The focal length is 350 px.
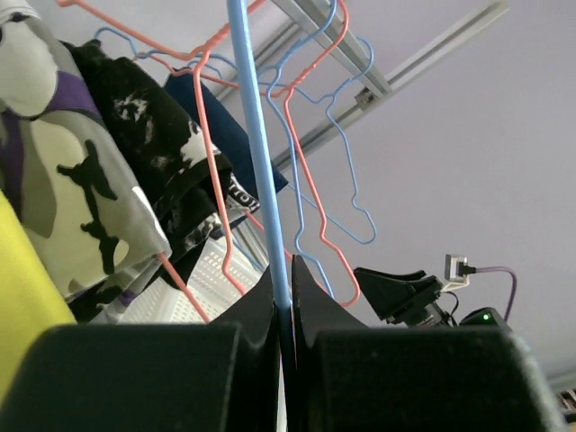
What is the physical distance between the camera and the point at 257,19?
2.545 feet

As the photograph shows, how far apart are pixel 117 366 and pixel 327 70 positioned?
0.90m

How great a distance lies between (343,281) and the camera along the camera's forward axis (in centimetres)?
92.9

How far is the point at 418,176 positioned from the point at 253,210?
0.52m

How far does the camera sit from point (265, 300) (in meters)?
0.10

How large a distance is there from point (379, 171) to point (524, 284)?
15.75 inches

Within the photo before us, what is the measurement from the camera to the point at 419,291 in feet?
1.66

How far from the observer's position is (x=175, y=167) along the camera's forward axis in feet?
1.07

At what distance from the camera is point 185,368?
0.03 m

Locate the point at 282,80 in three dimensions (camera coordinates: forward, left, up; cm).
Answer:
(89.9, 2.3, 35.4)

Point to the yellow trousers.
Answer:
[22,297]

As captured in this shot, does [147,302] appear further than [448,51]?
No

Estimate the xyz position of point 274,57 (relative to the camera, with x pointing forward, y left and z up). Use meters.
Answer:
(0.897, 0.044, 0.414)

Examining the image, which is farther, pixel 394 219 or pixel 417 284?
pixel 394 219

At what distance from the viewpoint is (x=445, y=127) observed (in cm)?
74.4

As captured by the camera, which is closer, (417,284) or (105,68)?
(105,68)

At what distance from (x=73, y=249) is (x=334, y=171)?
0.67 m

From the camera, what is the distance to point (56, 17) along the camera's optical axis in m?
0.50
